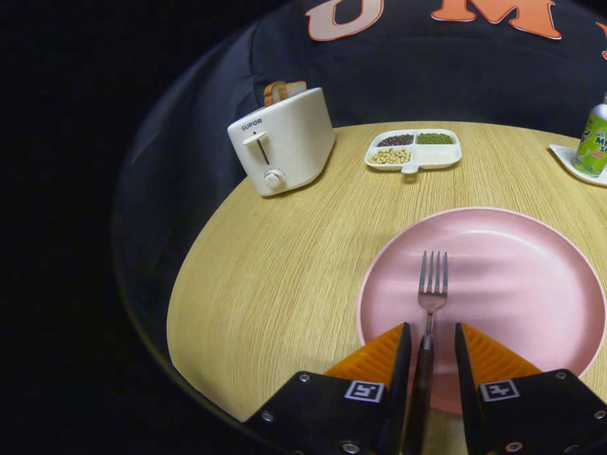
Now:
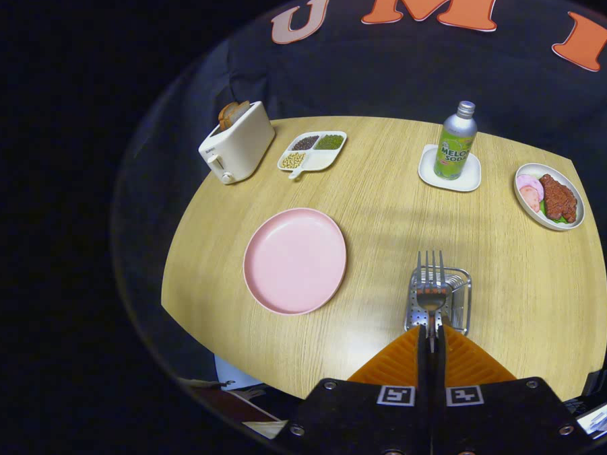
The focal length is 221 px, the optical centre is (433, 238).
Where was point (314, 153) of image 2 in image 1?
[420, 148]
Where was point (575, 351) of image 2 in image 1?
out of view
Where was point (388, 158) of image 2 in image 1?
[521, 156]
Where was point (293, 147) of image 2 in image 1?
[379, 145]
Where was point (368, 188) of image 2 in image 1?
[529, 187]
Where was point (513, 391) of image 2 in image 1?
on the gripper
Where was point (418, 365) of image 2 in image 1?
on the gripper
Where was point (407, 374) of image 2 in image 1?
on the gripper
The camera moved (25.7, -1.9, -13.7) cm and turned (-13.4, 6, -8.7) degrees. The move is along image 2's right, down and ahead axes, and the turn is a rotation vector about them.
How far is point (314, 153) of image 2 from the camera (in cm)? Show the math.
Same point in image 1: (420, 148)
Lens distortion: too large to triangulate
Depth ≈ 42.3 cm
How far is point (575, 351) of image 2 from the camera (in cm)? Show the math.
Same point in image 1: out of view, so can't triangulate
Depth ≈ 30.3 cm
